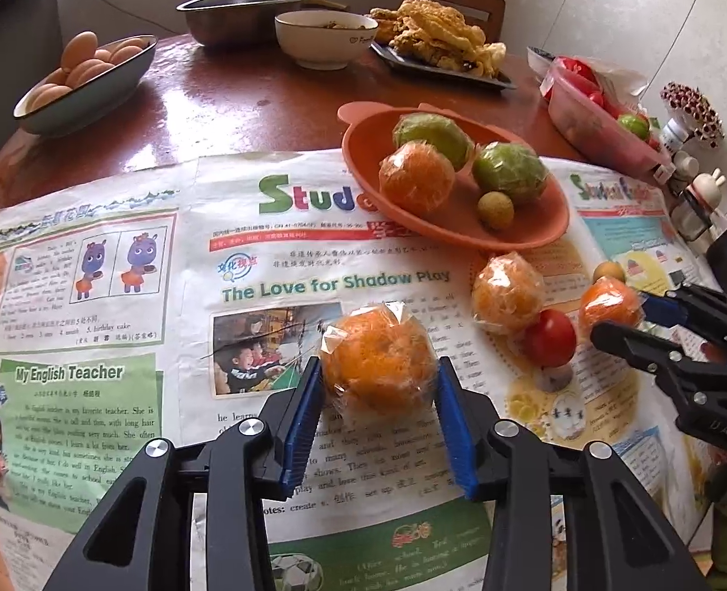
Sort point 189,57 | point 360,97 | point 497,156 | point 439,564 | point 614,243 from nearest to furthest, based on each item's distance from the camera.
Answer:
point 439,564, point 497,156, point 614,243, point 360,97, point 189,57

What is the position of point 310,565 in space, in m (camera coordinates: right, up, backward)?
(-0.021, -0.102, -0.090)

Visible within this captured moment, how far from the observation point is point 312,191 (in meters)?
0.179

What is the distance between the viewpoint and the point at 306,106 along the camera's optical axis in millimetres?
241

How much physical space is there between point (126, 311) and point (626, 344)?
0.802 ft

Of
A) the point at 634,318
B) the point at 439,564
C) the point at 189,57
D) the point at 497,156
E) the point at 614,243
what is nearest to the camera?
the point at 439,564

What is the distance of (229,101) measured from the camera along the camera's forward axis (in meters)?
0.232

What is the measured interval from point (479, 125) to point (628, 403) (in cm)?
23.1

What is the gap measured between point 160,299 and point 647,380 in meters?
0.301

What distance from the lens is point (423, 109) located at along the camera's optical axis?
213 mm

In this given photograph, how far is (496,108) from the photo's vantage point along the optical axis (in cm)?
31.5

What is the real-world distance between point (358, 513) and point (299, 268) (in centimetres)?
11.2

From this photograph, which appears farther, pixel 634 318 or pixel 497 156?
pixel 497 156

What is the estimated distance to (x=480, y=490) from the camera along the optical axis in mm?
62

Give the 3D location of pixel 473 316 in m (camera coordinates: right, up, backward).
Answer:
(0.056, -0.011, -0.158)

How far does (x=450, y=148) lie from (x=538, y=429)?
0.164 meters

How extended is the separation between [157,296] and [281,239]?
0.069 meters

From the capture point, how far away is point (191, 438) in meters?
0.107

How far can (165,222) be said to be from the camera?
15.3cm

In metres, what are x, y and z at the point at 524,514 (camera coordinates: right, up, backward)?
(0.031, -0.044, -0.048)

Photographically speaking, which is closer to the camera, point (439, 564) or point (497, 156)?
point (439, 564)

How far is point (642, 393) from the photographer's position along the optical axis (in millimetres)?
150

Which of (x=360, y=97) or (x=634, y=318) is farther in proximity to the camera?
(x=360, y=97)
